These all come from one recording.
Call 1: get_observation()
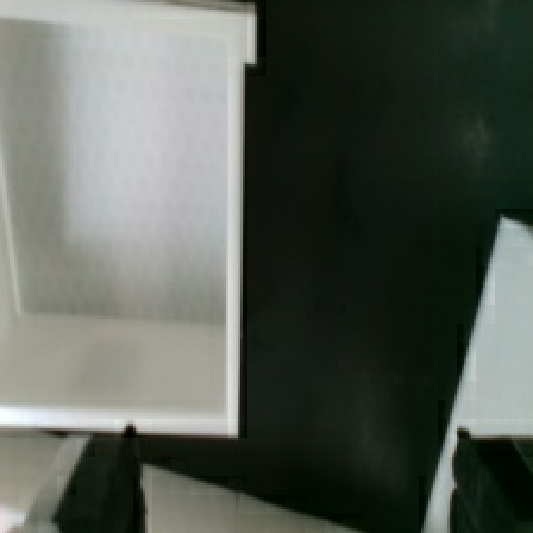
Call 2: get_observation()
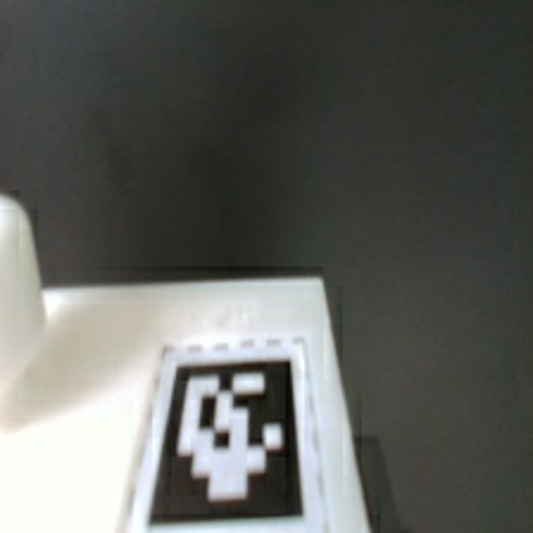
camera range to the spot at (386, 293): 13.5 centimeters
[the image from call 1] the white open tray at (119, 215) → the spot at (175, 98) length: 3.9 centimeters
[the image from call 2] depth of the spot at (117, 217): 13.2 centimeters
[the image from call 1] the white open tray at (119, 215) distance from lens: 16.8 centimeters
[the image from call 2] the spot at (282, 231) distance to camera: 13.1 centimeters
